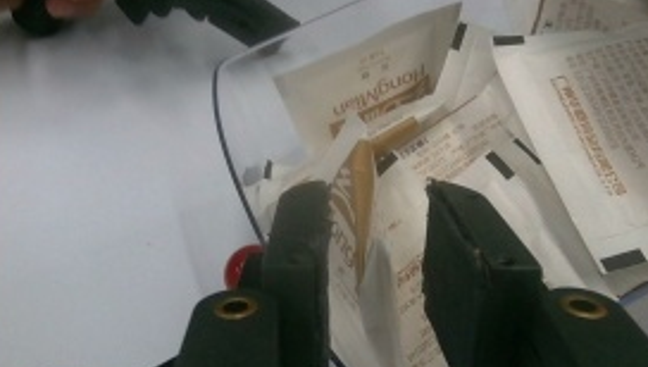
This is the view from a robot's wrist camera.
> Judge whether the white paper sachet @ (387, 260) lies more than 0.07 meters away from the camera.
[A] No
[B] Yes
[B] Yes
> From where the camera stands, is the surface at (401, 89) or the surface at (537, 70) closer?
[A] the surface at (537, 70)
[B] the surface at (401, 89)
[A] the surface at (537, 70)
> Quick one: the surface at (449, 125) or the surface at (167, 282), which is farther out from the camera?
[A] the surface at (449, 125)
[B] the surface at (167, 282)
[B] the surface at (167, 282)
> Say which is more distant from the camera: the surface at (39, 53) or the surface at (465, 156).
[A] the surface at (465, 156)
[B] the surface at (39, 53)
[B] the surface at (39, 53)
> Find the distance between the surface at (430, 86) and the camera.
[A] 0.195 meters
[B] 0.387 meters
[A] 0.195 meters
